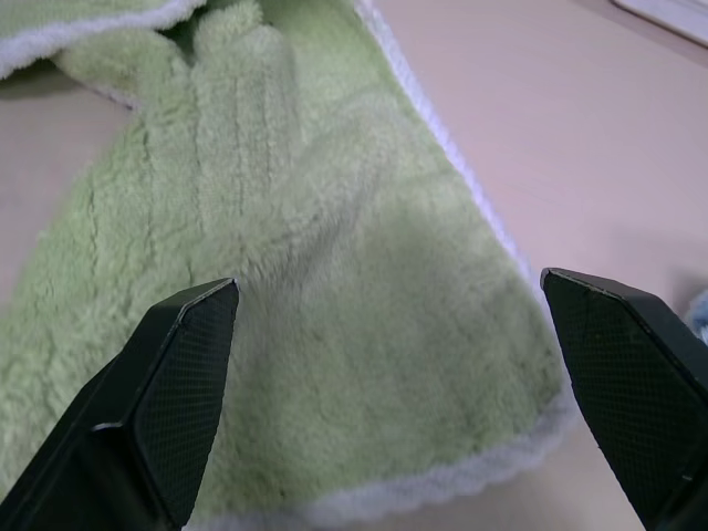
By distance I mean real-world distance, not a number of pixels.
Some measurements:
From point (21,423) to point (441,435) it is 3.5 inches.
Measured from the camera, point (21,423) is 3.4 inches away.
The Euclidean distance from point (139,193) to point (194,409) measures 2.9 inches.
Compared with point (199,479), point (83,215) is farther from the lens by 1.7 inches.
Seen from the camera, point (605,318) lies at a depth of 3.1 inches.
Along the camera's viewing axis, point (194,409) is 2.9 inches out.
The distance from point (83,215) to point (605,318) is 4.9 inches.
